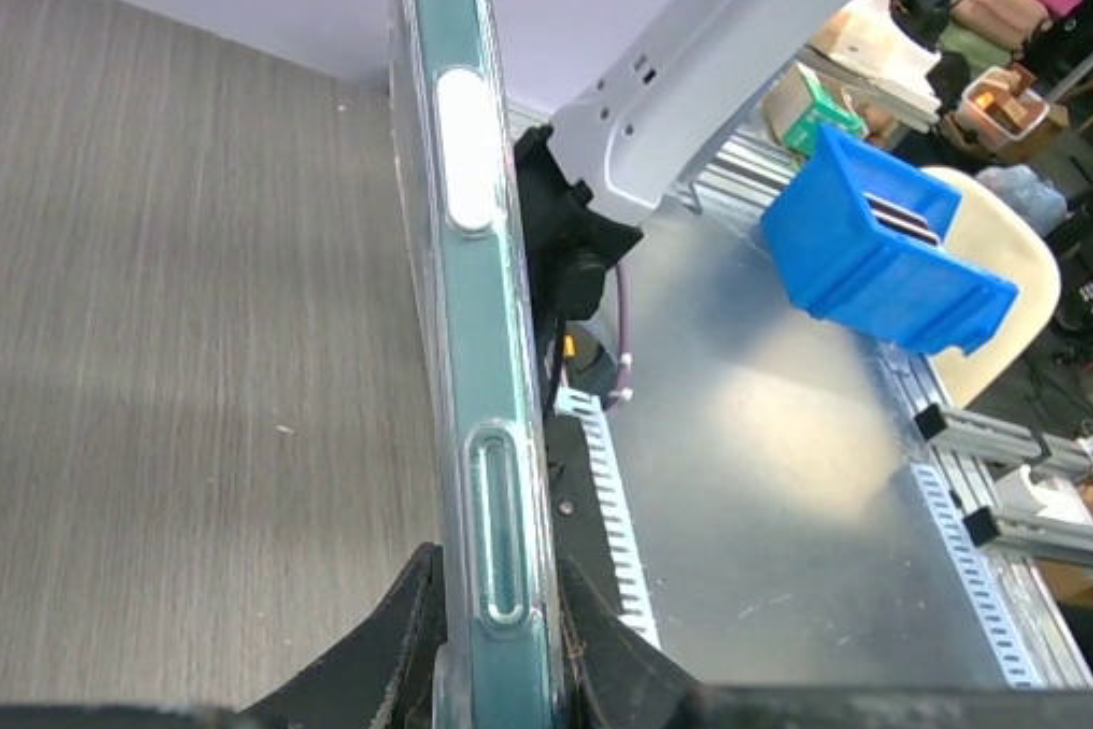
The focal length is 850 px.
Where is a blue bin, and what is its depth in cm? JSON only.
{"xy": [850, 272], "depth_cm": 76.5}
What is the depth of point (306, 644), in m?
0.403
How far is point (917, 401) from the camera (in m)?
0.825
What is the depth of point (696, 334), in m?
0.709
